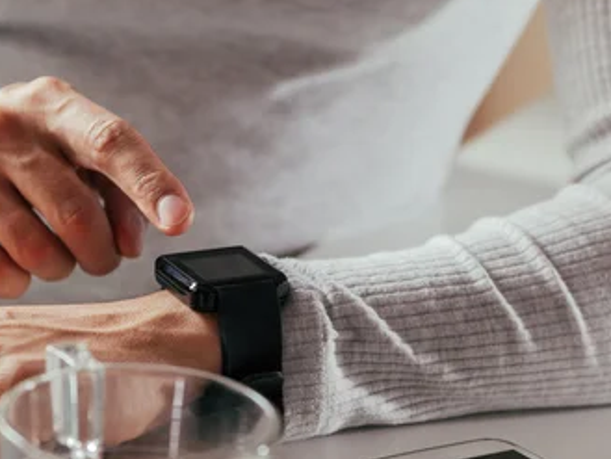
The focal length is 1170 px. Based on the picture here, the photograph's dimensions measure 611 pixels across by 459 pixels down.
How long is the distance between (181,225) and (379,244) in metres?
0.39

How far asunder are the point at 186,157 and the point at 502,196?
297 mm

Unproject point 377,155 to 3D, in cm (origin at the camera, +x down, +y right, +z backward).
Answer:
(-7, 7, -106)

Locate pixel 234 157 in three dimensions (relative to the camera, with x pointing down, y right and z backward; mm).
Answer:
(-61, -59, -982)

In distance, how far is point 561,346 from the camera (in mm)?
639

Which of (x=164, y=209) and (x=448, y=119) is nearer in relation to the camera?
(x=164, y=209)

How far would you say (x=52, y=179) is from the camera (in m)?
0.67

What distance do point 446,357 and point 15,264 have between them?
260 mm

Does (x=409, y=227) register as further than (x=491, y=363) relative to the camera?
Yes

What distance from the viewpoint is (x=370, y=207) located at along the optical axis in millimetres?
1084

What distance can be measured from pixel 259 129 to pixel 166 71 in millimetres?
95

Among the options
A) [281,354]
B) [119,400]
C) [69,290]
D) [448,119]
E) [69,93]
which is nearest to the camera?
[119,400]

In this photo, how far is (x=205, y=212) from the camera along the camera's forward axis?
0.99 meters

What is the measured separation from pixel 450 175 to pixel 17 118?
22.1 inches

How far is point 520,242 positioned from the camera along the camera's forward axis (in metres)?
0.68

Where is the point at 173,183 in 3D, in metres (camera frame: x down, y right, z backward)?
(-0.02, -0.07, -0.63)

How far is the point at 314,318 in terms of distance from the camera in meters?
0.58

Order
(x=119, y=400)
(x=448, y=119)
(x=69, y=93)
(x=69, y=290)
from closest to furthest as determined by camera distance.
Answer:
(x=119, y=400) < (x=69, y=93) < (x=69, y=290) < (x=448, y=119)

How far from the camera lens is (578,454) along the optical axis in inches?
23.1

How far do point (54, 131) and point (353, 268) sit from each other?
0.64 ft

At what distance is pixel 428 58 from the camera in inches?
41.0

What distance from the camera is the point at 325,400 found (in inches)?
22.2

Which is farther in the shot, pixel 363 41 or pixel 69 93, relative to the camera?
pixel 363 41
